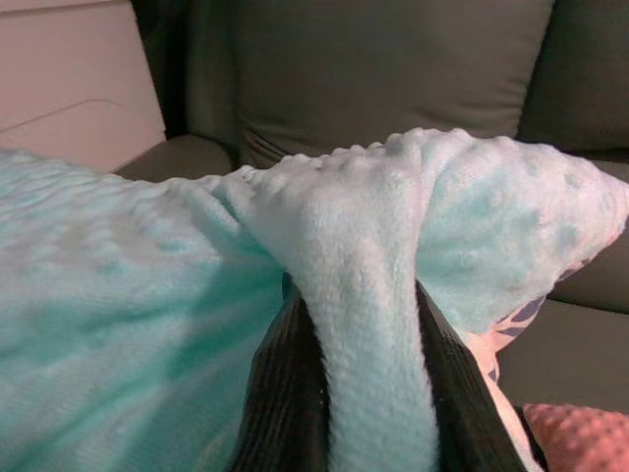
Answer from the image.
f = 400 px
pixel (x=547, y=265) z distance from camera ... 12 cm
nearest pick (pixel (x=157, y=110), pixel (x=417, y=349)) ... pixel (x=417, y=349)
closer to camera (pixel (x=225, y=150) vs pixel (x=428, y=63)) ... pixel (x=428, y=63)
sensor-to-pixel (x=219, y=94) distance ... 84 cm
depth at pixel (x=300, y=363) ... 6 cm
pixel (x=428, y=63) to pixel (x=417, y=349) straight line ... 61 cm
